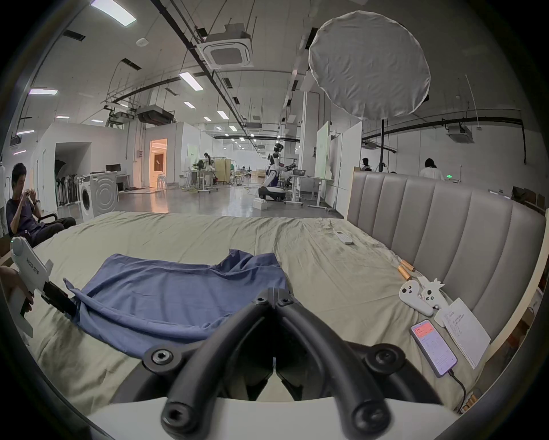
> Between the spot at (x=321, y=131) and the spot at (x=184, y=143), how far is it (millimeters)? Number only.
5613
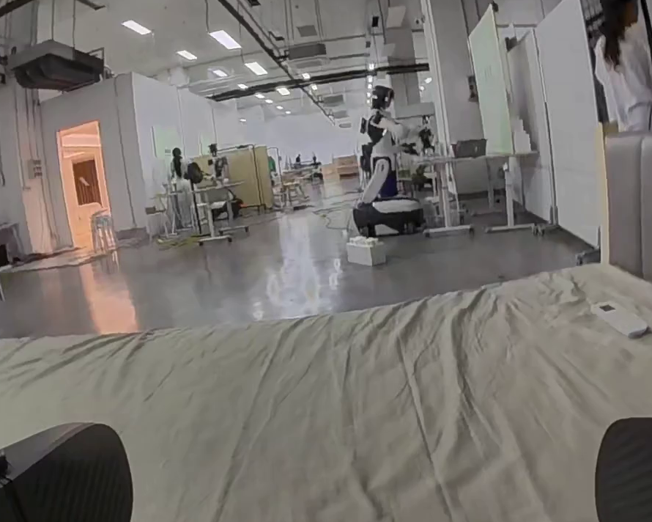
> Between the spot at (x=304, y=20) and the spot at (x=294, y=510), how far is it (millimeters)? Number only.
8296
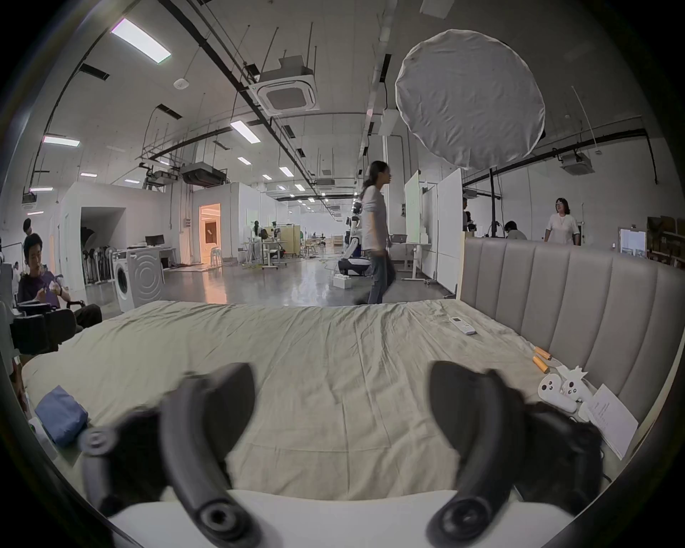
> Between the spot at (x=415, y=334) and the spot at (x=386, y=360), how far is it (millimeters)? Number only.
208
